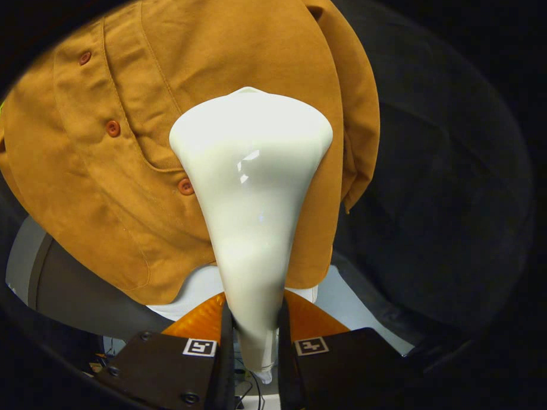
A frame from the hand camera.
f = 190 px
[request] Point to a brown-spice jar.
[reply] I can't spot any brown-spice jar.
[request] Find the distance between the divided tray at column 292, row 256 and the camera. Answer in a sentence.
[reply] There isn't a divided tray in this view.
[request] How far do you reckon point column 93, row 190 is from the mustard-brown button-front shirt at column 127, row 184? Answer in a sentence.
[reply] The actual distance between point column 93, row 190 and the mustard-brown button-front shirt at column 127, row 184 is close to 4.6 cm.
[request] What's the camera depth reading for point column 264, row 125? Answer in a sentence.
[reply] In this image, the depth of point column 264, row 125 is roughly 10.5 cm.
